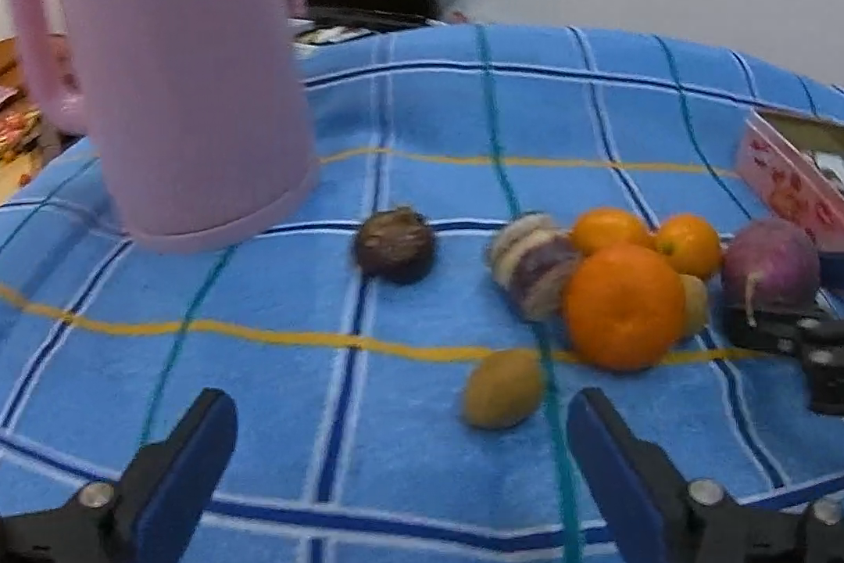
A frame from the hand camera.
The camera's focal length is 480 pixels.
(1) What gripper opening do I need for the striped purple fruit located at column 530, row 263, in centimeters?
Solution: Best guess: 3.5 cm.
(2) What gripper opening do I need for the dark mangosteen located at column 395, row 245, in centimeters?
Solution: Best guess: 3.7 cm.
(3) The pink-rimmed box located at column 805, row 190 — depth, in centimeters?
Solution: Close to 21.0 cm.
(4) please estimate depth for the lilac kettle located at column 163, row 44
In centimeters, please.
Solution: The lilac kettle located at column 163, row 44 sits about 18.5 cm away.
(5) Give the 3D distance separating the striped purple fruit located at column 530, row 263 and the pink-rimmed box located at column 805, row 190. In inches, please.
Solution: 8.0 in or so.
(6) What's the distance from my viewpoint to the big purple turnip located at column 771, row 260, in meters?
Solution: It's about 0.158 m away.
